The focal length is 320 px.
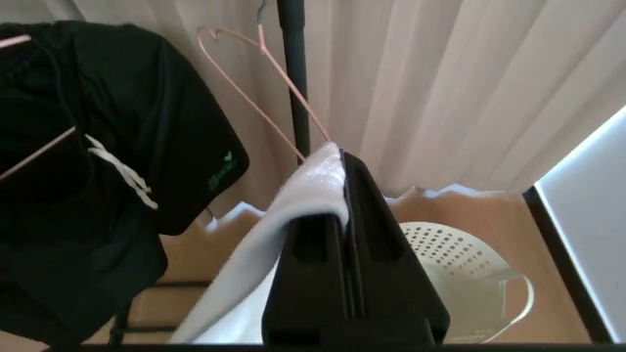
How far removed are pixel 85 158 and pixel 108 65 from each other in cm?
13.0

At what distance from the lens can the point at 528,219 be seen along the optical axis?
138.2 cm

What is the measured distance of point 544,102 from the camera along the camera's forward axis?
925 millimetres

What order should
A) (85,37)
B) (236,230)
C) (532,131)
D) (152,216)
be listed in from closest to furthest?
(85,37) → (152,216) → (532,131) → (236,230)

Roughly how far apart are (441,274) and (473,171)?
0.43 meters

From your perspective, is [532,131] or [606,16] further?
[532,131]

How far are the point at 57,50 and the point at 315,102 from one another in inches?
24.66

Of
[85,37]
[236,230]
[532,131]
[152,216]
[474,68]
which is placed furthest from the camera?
[236,230]

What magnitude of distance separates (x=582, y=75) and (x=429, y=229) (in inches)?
23.42

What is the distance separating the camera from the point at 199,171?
0.63 meters

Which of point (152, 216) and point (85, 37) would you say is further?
point (152, 216)

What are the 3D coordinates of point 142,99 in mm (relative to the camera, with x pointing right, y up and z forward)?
(-245, 113, 458)

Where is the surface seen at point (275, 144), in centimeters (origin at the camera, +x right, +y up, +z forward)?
(-12.3, 11.3, 109.0)

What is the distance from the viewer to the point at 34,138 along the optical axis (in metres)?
0.40

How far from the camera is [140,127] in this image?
0.48 meters

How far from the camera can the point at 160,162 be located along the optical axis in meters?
0.53

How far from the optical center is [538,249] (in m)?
1.30

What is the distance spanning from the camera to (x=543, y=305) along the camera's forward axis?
46.34 inches

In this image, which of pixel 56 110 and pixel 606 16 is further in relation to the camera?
pixel 606 16

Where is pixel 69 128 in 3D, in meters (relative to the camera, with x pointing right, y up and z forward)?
(-0.320, 0.065, 0.417)

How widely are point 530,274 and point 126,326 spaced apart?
5.191 ft

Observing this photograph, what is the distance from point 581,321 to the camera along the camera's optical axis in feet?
3.74

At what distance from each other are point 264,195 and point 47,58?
1.02 meters
